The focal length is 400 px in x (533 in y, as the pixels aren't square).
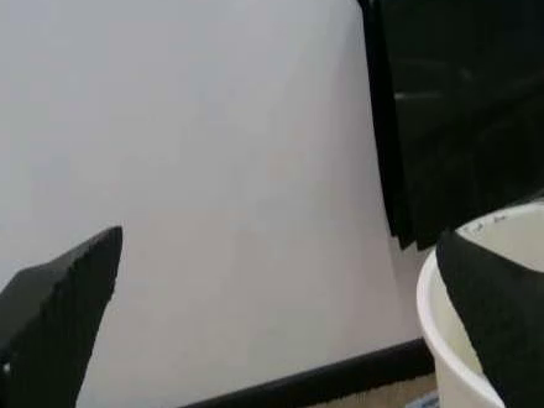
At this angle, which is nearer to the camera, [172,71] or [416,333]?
[172,71]

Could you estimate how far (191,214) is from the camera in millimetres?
570

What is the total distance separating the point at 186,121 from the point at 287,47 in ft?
0.493

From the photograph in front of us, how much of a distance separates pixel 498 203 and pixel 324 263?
23.4cm

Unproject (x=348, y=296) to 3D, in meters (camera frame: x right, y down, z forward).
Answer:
(0.118, 0.108, 0.626)

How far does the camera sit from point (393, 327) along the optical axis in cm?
64.7

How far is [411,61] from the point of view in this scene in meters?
0.475

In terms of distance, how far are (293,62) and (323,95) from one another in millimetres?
52

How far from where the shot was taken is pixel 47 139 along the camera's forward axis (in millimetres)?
526

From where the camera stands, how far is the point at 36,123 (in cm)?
51.9

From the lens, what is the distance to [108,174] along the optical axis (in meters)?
0.545

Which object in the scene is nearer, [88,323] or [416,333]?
[88,323]

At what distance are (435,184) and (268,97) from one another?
22.7 centimetres

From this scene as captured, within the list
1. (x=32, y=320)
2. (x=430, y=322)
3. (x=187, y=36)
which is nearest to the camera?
(x=32, y=320)

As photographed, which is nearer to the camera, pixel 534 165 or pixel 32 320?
pixel 32 320

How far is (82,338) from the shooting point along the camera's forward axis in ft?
0.317

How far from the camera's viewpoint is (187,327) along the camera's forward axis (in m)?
0.616

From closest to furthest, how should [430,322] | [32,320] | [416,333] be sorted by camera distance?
[32,320] → [430,322] → [416,333]

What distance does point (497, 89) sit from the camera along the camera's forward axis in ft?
1.614

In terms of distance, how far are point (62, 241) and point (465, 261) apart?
1.896 ft

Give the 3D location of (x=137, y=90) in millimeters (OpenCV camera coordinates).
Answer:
(-175, -110, 521)

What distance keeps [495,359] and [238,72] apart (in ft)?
1.529

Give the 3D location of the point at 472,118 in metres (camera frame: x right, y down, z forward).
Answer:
(0.238, -0.076, 0.498)
